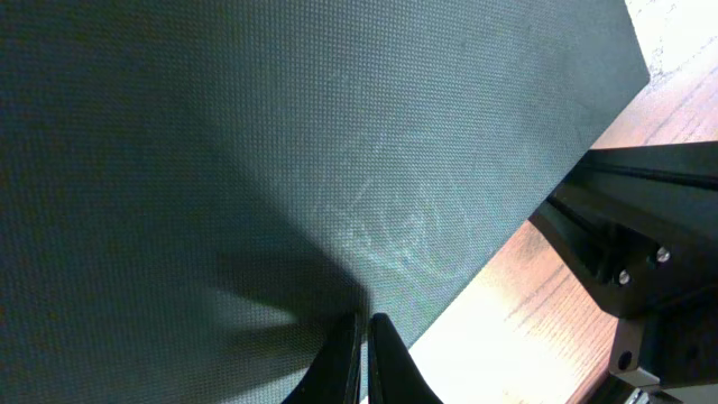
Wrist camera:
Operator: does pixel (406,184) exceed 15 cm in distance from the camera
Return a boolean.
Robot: False
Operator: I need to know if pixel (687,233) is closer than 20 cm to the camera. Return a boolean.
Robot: True
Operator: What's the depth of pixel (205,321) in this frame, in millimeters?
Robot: Somewhere near 76 mm.
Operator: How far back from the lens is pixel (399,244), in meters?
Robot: 0.093 m.
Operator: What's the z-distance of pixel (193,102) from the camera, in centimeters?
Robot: Approximately 6.7 cm.
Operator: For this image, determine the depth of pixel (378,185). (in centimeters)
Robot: 8.7 cm or so.
